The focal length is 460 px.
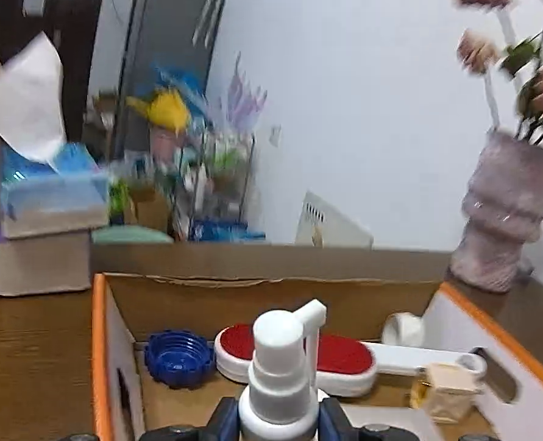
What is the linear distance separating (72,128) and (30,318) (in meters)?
4.276

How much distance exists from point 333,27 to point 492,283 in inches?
47.70

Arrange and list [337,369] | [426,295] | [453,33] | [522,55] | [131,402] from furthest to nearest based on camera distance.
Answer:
[453,33]
[522,55]
[426,295]
[337,369]
[131,402]

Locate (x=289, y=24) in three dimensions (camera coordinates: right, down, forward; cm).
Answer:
(7.1, -86.1, 185.6)

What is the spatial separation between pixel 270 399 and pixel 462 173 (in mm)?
1001

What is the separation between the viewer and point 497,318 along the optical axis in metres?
0.551

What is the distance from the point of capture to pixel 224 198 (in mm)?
2128

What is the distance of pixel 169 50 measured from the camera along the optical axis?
2.720 m

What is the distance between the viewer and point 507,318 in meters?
0.559

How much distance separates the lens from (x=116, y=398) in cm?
22.3

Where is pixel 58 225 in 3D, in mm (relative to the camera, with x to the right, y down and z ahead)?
(-191, -1, 378)

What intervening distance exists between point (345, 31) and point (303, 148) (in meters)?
0.465

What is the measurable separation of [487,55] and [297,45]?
1321mm

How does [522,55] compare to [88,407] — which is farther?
[522,55]

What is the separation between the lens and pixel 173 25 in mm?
2668

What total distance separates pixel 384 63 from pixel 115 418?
4.220 ft

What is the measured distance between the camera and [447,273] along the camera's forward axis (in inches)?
26.46

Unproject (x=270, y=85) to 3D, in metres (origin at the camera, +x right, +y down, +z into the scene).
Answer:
(-0.005, -0.610, 1.992)

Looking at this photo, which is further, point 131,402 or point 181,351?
point 181,351

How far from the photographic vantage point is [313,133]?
163.7 centimetres

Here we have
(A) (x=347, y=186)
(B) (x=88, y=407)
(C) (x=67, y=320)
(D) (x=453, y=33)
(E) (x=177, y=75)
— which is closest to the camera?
(B) (x=88, y=407)

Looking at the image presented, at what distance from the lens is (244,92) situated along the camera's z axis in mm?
2252

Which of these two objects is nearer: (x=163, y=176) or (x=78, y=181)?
(x=78, y=181)
